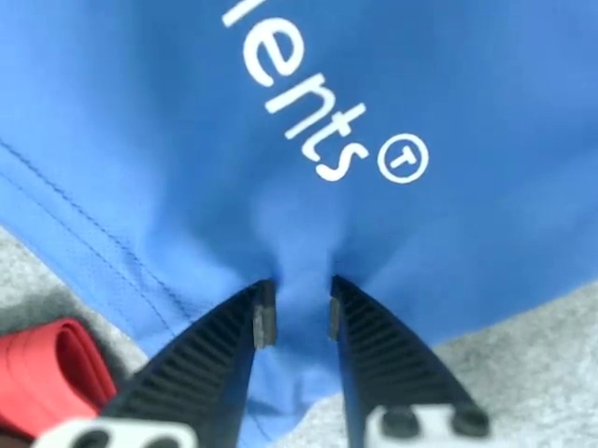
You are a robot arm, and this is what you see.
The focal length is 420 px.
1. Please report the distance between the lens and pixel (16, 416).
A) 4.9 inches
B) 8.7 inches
A)
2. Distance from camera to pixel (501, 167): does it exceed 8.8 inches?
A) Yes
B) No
B)
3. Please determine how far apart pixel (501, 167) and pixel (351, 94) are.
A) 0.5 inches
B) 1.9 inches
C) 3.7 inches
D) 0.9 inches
B)
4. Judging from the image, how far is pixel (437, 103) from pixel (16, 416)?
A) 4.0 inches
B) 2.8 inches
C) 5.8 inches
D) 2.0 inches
C)
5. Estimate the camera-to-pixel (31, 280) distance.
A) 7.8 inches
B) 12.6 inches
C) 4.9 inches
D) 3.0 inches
C)
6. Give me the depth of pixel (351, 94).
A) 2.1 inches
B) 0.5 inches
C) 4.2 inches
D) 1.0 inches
C)
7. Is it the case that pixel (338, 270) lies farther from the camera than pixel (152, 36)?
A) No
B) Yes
B)
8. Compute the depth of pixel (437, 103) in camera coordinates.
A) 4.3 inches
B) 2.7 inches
A)
